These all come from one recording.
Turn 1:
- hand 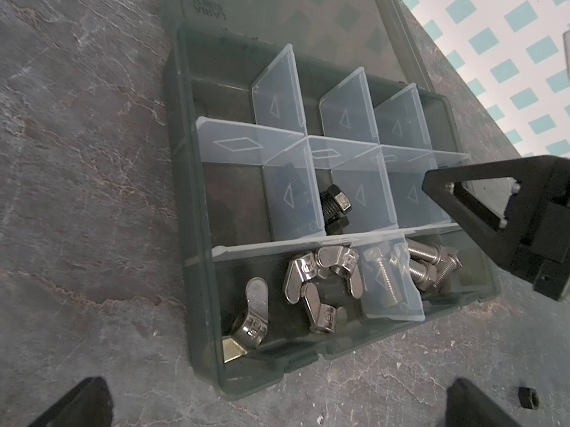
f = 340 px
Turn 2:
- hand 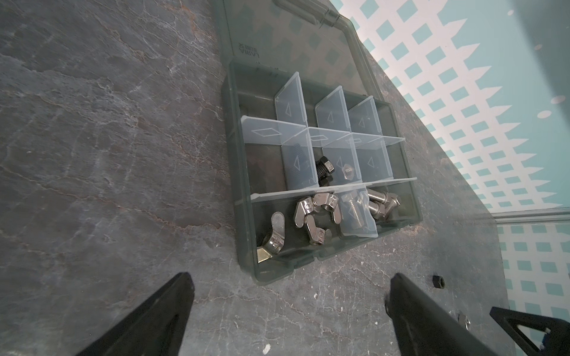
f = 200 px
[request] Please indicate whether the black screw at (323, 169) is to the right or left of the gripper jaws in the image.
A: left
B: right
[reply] B: right
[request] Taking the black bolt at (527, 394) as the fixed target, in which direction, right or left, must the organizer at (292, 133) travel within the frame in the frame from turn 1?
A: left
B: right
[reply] B: right
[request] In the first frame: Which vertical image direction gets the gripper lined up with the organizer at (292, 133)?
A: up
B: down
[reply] A: up
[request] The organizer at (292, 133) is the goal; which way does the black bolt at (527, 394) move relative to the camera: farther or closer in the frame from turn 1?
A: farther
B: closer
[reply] B: closer
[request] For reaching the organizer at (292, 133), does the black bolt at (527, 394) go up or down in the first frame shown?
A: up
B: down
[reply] A: up
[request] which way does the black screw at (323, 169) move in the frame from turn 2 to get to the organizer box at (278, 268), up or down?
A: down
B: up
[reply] A: down
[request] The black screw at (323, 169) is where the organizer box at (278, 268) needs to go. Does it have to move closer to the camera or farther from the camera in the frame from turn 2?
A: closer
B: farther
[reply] B: farther
